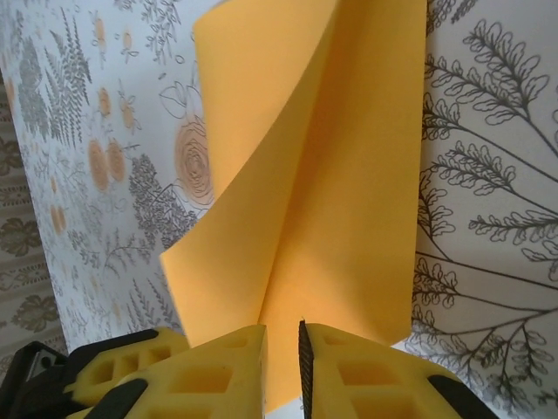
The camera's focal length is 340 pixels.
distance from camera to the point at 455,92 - 7.6 centimeters
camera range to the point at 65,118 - 30.3 centimeters
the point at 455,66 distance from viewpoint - 7.5 centimeters
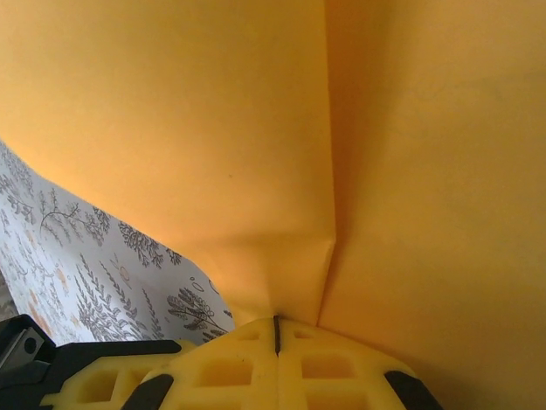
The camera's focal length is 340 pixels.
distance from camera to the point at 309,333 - 7.9 centimeters
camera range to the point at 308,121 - 6.5 centimeters
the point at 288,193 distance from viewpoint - 7.3 centimeters
